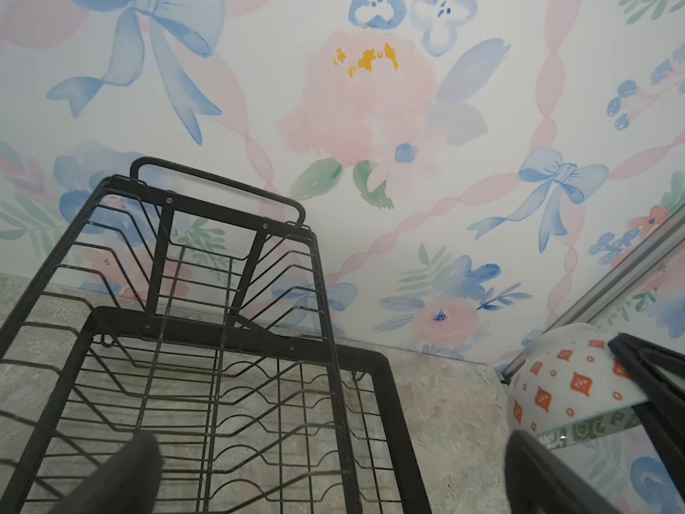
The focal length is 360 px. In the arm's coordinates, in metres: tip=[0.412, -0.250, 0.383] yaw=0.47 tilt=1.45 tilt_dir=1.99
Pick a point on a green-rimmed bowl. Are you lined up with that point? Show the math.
Green-rimmed bowl: at (563, 387)
Spot straight below the gripper: below the picture
Gap right in the picture ≈ 0.158 m
Gap up in the picture ≈ 0.077 m
Picture right, in the arm's axes = (cos(yaw), sin(yaw)) = (cos(0.47), sin(0.47)) = (0.892, 0.453)
Picture up, in the arm's axes = (-sin(yaw), cos(yaw)) = (-0.453, 0.892)
Move = gap right × picture right + gap up × picture up = 0.158 × (0.892, 0.453) + 0.077 × (-0.453, 0.892) = (0.106, 0.140) m
New position = tip + move = (0.412, -0.250) + (0.106, 0.140) = (0.518, -0.110) m
Length of the move = √(0.106² + 0.140²) = 0.176 m
Lined up (within 0.02 m)? 0.176 ≥ 0.02, so no
